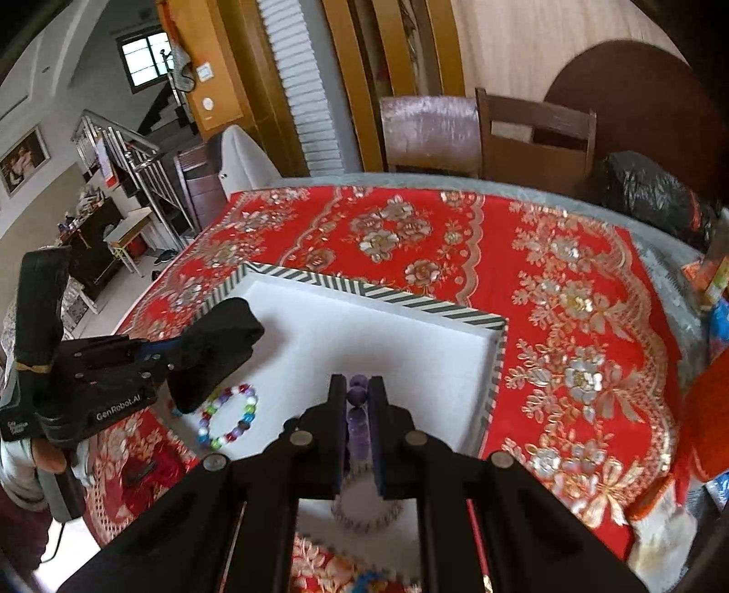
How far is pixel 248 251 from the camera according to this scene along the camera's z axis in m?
0.453

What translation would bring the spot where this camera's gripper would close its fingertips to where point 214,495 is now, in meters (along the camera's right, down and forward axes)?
(-0.035, 0.008, -0.078)

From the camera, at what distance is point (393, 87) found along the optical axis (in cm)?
72.8

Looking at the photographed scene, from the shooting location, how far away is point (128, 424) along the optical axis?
0.863 ft

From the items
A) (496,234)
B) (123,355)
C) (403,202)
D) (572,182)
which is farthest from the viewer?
(572,182)

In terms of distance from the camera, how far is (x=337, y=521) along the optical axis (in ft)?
0.570

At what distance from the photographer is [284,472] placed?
0.211ft

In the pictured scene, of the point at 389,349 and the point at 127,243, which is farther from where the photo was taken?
the point at 127,243

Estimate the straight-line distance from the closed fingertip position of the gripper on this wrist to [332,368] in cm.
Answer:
14.2

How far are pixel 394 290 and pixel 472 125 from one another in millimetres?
756

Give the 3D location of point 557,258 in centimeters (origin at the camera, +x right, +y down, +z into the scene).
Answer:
(28.3, -7.4, 30.4)

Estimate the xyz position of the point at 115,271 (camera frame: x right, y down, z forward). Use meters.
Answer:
(-2.827, -0.486, 2.425)

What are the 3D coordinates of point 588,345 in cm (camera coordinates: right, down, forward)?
(25.3, 3.6, 21.7)

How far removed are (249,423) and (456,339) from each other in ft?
0.715

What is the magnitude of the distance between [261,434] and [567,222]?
526 mm

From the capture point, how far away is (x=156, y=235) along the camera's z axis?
225.4 cm

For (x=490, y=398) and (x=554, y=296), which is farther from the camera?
(x=554, y=296)

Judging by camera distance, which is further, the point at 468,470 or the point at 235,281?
the point at 235,281

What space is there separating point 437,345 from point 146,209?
2.847 m

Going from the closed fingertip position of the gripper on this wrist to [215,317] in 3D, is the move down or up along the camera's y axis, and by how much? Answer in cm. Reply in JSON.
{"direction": "up", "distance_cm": 3.2}

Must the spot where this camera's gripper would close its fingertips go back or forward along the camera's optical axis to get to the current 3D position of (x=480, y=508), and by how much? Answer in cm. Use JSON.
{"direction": "back", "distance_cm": 7.0}

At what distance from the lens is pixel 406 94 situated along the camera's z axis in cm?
74.0

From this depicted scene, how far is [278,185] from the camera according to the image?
2.081 feet

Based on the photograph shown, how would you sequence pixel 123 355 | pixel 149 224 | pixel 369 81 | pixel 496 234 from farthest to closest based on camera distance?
pixel 149 224
pixel 369 81
pixel 496 234
pixel 123 355

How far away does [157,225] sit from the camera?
207.1 centimetres

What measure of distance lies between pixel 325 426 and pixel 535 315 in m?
0.272

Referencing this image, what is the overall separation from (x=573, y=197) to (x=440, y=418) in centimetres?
84.7
